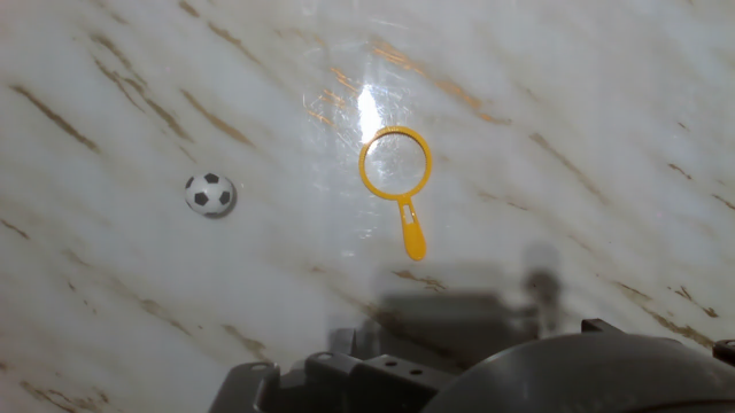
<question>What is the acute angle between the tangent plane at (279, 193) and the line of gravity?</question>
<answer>roughly 90 degrees</answer>
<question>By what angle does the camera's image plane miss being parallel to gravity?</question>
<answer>roughly 89 degrees</answer>
